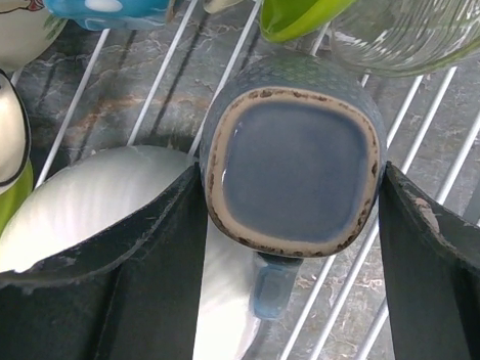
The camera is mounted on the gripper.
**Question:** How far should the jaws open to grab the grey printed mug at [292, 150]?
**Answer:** About 4.8 cm, judging by the image.

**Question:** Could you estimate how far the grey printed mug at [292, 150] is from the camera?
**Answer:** Somewhere near 11.5 cm.

